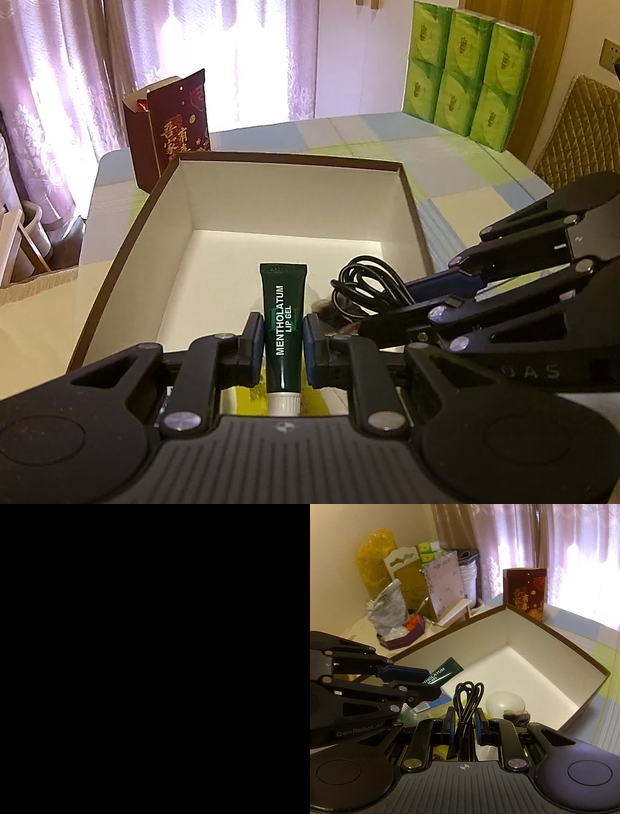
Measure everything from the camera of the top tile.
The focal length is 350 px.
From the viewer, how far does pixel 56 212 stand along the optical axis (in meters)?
1.326

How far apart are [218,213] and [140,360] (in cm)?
34.4

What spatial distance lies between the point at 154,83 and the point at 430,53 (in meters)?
0.529

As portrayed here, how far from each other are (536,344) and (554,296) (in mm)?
26

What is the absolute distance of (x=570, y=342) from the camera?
2.95 inches

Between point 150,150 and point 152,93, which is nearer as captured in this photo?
point 152,93

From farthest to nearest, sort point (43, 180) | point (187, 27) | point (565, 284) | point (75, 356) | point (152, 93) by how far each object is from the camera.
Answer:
point (43, 180) → point (187, 27) → point (152, 93) → point (75, 356) → point (565, 284)

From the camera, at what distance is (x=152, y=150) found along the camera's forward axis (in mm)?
405

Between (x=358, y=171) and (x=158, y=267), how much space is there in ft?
0.753

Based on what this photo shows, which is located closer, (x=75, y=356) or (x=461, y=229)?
(x=75, y=356)

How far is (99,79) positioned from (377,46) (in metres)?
1.044

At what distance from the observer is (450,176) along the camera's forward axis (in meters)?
0.558

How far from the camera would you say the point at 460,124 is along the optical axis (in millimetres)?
662

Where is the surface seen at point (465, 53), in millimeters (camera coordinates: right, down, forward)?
(313, -382, 554)

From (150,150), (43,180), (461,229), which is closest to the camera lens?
(150,150)

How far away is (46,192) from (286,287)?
1.636 m

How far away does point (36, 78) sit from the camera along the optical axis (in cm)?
92.5

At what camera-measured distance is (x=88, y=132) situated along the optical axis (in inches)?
46.71

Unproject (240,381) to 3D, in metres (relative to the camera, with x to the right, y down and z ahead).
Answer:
(-0.021, 0.041, 0.103)

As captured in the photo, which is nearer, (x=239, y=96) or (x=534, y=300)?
(x=534, y=300)

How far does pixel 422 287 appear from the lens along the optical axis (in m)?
0.169

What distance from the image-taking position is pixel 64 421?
0.162 feet

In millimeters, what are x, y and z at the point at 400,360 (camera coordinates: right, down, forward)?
(27, 32, 98)
